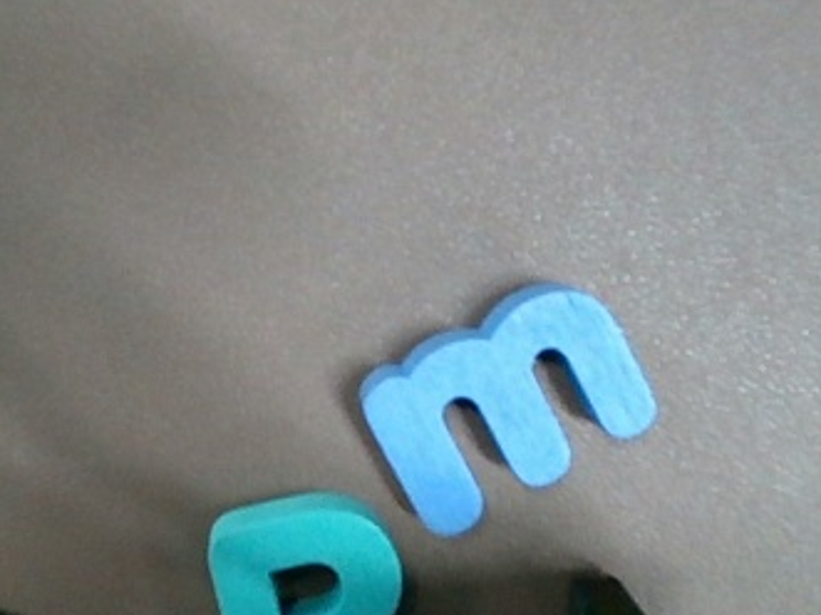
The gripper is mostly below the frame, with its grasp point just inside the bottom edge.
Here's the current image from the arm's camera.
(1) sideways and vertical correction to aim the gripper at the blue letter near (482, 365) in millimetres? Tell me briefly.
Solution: The offset is 28 millimeters right and 45 millimeters up.
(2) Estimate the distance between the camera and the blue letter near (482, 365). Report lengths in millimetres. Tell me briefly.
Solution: Depth: 134 millimeters.
